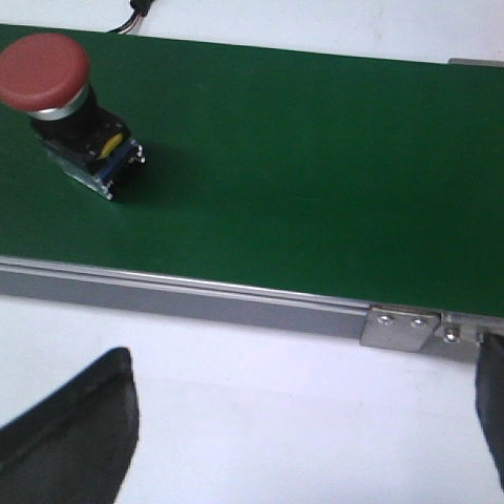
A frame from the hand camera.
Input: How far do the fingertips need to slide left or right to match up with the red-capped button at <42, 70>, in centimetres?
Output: left by 10.4
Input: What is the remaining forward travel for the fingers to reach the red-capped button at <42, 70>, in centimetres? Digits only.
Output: 11.3
